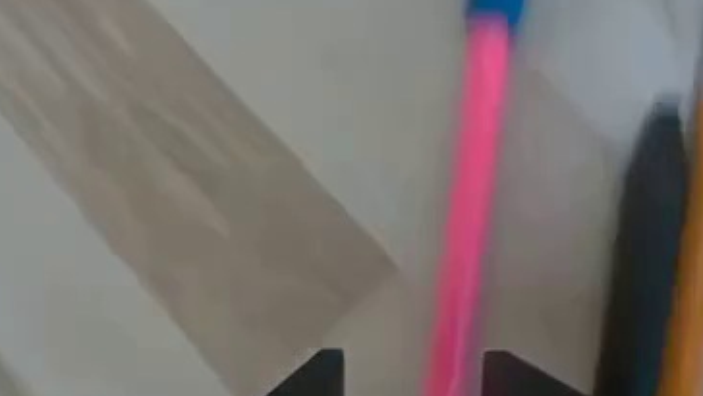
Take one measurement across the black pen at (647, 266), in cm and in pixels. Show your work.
Actual span ≈ 1.0 cm
Edge pixels: (612, 262), (675, 270)
Apparent span = √((675 - 612)² + (270 - 262)²) = 64 px
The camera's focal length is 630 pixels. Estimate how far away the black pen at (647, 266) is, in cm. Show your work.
Depth = focal length × actual span / apparent span = 630 × 1.0 / 64 = 9.8 cm
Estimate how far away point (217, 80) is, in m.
0.136
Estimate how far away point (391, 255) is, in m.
0.126
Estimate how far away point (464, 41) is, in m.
0.120
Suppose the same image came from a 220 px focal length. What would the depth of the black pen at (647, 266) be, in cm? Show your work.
Depth = focal length × actual span / apparent span = 220 × 1.0 / 64 = 3.4 cm
